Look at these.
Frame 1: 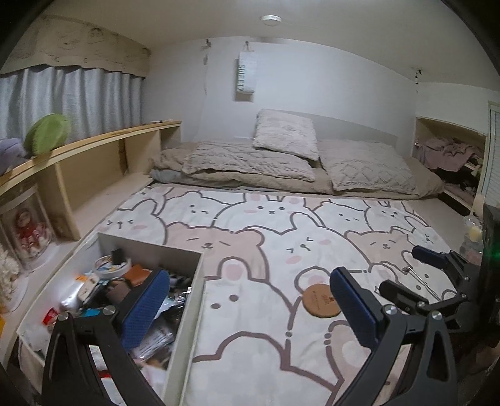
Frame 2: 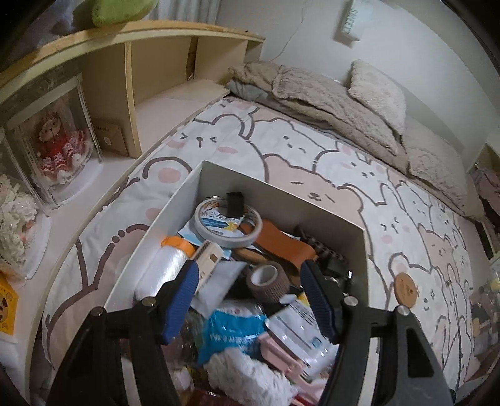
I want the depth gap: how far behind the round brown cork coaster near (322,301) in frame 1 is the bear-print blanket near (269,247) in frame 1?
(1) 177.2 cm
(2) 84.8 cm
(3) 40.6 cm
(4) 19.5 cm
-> 4
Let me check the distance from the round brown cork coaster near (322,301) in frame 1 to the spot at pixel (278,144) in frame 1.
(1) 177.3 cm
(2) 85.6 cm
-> 2
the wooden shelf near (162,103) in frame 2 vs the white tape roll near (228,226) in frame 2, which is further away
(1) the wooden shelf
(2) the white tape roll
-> 1
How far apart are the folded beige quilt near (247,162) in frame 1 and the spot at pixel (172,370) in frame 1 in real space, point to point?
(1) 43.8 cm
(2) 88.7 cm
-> 2
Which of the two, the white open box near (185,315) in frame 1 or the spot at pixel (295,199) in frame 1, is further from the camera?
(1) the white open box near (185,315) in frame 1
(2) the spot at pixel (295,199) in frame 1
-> 2
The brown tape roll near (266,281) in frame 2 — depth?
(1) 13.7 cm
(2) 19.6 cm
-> 2
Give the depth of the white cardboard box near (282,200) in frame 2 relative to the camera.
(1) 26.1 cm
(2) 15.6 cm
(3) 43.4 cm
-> 1
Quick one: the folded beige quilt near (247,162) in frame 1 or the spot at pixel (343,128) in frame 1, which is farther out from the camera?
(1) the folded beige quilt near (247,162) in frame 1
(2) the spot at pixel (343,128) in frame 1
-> 2
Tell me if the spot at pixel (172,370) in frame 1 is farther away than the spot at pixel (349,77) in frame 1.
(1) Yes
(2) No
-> 2
